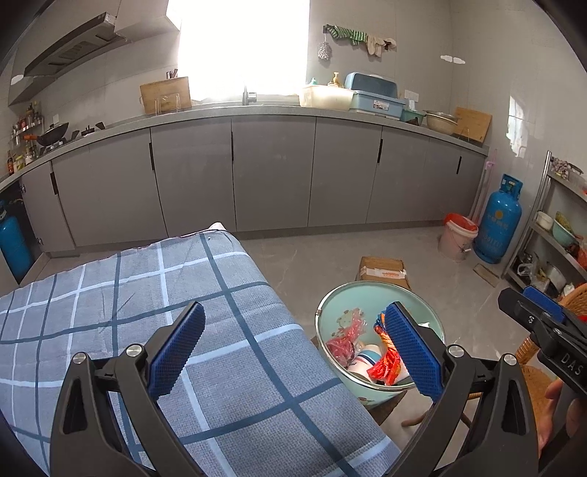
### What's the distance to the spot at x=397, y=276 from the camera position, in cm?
approx. 90.5 cm

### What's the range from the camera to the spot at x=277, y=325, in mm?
approx. 313 mm

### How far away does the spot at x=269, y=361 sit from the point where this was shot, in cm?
approx. 26.2 cm

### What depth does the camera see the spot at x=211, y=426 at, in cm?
approx. 17.7 cm

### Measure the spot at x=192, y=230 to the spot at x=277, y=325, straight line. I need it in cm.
approx. 109.6 cm

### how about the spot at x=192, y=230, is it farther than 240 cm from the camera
no

